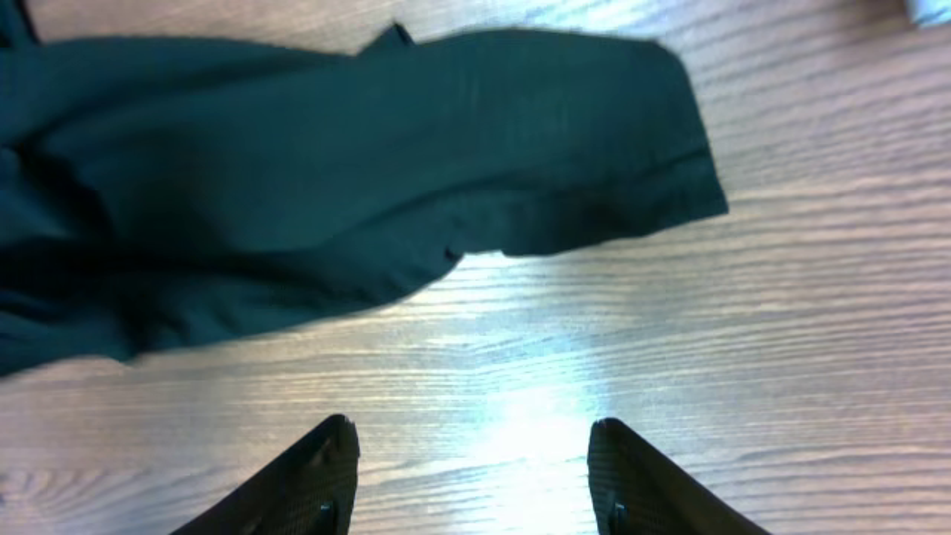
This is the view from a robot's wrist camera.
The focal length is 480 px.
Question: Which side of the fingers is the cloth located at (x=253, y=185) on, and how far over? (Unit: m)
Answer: 0.145 meters to the left

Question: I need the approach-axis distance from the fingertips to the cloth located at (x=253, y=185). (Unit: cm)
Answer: 23.7 centimeters

